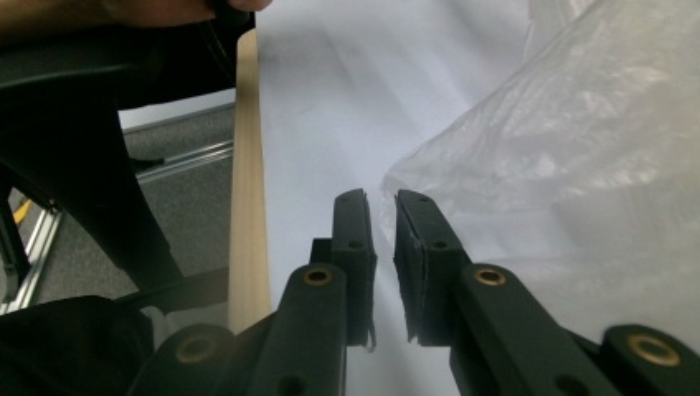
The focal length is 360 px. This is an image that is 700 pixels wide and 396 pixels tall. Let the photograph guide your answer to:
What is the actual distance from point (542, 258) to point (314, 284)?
120mm

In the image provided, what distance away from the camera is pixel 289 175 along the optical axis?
19.8 centimetres

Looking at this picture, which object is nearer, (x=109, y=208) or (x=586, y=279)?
(x=586, y=279)

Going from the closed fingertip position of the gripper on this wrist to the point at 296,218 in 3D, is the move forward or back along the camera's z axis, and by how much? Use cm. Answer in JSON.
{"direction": "forward", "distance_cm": 6.7}

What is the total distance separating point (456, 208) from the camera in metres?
0.173

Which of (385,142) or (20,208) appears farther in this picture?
(20,208)

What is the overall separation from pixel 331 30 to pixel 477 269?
27.8 centimetres

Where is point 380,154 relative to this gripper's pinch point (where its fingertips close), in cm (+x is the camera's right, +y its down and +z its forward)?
(0.9, -3.1, 9.0)

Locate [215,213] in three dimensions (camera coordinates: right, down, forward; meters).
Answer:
(-0.425, 0.051, 1.138)

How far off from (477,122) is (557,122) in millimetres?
41

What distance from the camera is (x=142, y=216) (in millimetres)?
376

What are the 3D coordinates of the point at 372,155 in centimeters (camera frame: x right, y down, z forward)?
(1.3, -2.3, 20.3)

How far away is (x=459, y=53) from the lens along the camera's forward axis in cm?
25.2

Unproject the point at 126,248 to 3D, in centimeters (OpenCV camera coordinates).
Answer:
(-24.3, 5.5, 38.9)

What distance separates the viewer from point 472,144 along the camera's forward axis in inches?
7.39

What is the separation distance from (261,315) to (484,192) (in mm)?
120

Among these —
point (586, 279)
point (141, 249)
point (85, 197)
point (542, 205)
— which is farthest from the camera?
point (141, 249)

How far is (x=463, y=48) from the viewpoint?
255 millimetres

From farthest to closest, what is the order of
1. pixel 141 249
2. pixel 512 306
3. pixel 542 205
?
pixel 141 249 > pixel 542 205 > pixel 512 306

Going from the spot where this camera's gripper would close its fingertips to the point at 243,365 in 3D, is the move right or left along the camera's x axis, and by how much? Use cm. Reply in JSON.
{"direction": "left", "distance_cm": 2.5}

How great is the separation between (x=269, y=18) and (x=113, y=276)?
96.5 cm

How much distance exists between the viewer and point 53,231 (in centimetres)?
111.5

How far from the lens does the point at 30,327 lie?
0.810ft

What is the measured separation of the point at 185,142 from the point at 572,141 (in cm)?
142.8

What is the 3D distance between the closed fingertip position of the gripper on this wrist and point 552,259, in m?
0.085

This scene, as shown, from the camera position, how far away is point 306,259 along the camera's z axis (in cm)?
16.3

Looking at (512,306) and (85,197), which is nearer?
(512,306)
